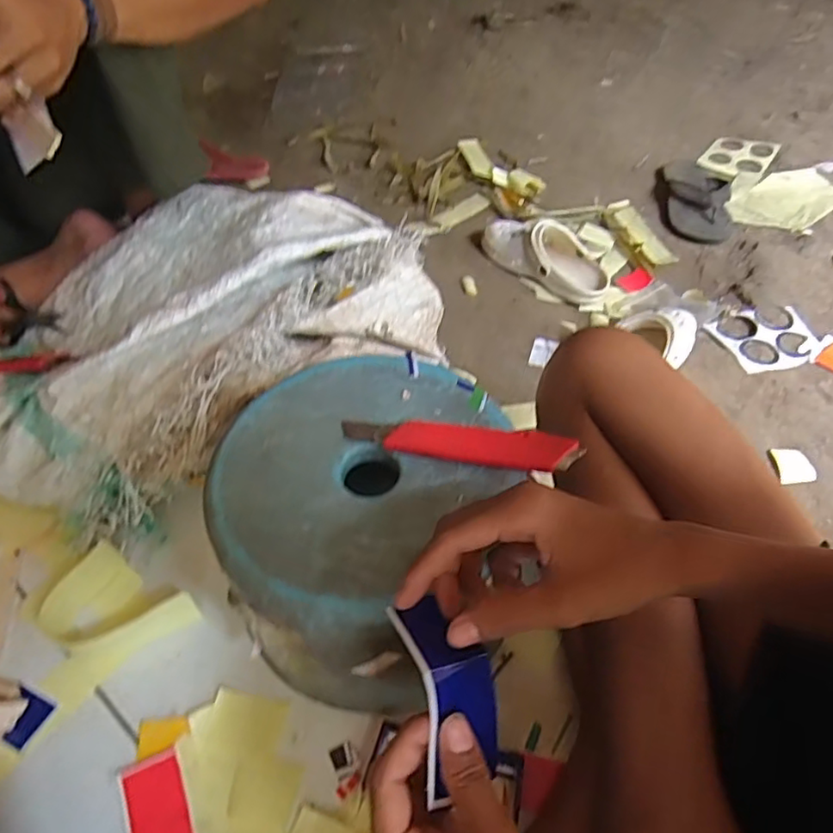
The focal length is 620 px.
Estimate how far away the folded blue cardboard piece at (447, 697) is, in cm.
32.8
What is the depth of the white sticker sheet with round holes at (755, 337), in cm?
94.4
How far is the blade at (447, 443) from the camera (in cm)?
45.3
